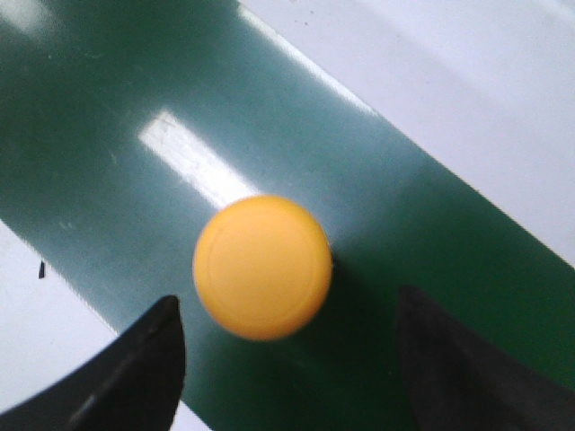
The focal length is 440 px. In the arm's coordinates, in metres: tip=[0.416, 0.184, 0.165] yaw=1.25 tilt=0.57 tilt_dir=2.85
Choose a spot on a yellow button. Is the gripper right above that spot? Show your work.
Yellow button: pixel (262, 266)
Spot straight below the gripper: (295, 326)
Offset right in the picture ≈ -0.008 m
Offset up in the picture ≈ 0.015 m
Picture right, in the arm's axes = (cos(yaw), sin(yaw)) = (cos(1.25), sin(1.25)) = (0.315, 0.949)
Picture up, in the arm's axes = (-sin(yaw), cos(yaw)) = (-0.949, 0.315)
Move = offset right × picture right + offset up × picture up = -0.008 × (0.315, 0.949) + 0.015 × (-0.949, 0.315) = (-0.017, -0.003) m
Goal = tip + move = (0.416, 0.184) + (-0.017, -0.003) = (0.399, 0.181) m
Distance to move = √((-0.017)² + (-0.003)²) = 0.017 m
Lined up (within 0.02 m)? 0.017 < 0.02, so yes
